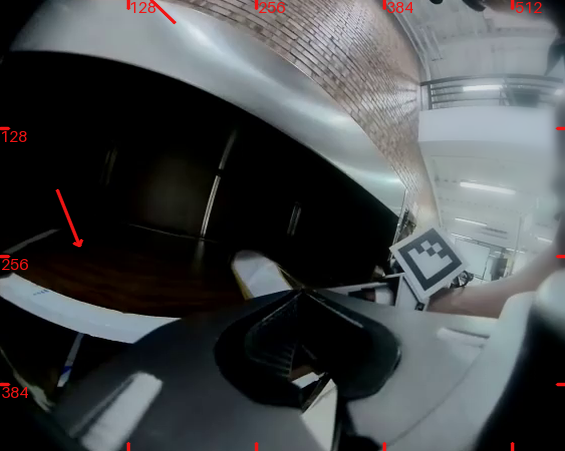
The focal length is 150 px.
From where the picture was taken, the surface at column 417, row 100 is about 55.1 in away.
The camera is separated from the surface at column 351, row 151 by 6.8 in.
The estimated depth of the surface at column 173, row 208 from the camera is 17.1 in.
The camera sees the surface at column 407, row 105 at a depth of 49.2 in.
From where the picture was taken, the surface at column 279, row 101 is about 4.4 in away.
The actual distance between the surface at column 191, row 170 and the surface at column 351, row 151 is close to 18.6 in.
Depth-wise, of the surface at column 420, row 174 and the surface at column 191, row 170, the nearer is the surface at column 191, row 170.
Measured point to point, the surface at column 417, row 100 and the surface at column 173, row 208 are 129.7 in apart.
